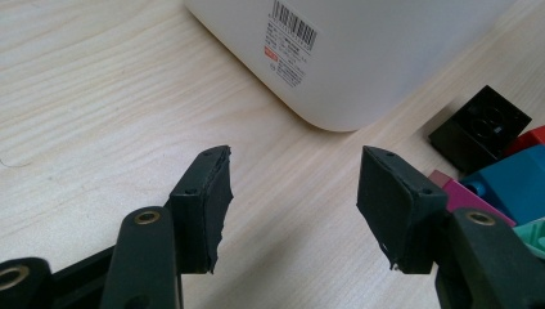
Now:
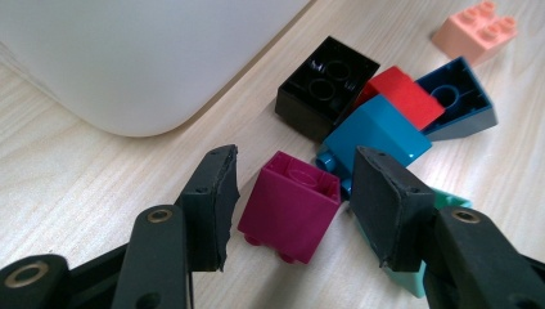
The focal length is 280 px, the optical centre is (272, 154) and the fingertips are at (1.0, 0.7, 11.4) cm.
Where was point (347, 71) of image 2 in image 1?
[501, 118]
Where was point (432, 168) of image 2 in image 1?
out of view
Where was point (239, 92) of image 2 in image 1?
[395, 112]
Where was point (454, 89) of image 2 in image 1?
out of view
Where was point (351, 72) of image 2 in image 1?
[505, 120]
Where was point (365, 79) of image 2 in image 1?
[518, 128]
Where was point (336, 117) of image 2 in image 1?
[497, 153]
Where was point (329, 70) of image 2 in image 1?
[487, 113]
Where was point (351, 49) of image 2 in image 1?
[506, 99]
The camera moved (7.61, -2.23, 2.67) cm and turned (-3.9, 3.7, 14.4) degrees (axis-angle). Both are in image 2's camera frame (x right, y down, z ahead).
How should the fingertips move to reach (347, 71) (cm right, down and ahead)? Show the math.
Same point in image 1: (501, 118)
Lens distortion: small
Without the rotation = (501, 118) rotated by (3.9, -3.7, -14.4) degrees = (458, 49)
Shift in x = 458 − 347 = 111 px
Pixels from centre = 458 − 272 = 186 px
Depth = (focal length × move right − pixels from centre × move ahead) ÷ shift = (280 × 7.61 − 186 × 2.67) ÷ 111 = (2130.8 − 496.62) ÷ 111 = 1634.18 ÷ 111 = 14.7 cm
Right of the camera = (x − centre x) × depth ÷ focal length = (347 − 272) × 14.7 ÷ 280 = 3.9 cm
Down from the camera = (y − centre y) × depth ÷ focal length = (71 − 154) × 14.7 ÷ 280 = -4.4 cm
From the fingertips = (right, down, depth) − fingertips = (3.9, -4.4, 14.7) − (1.0, 0.7, 11.4) = (2.9, -5.1, 3.3) cm
If I closed now, would that point be between the fingertips? no
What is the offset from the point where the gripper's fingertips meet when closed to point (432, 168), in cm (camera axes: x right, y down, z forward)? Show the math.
Same point in image 1: out of view, so can't triangulate
Estimated depth ≈ 14.6 cm
Right of the camera = (x − centre x) × depth ÷ focal length = (432 − 272) × 14.6 ÷ 280 = 8.3 cm
Down from the camera = (y − centre y) × depth ÷ focal length = (168 − 154) × 14.6 ÷ 280 = 0.7 cm
From the fingertips = (right, down, depth) − fingertips = (8.3, 0.7, 14.6) − (1.0, 0.7, 11.4) = (7.3, 0.0, 3.2) cm
If I closed now, would that point be between the fingertips? no
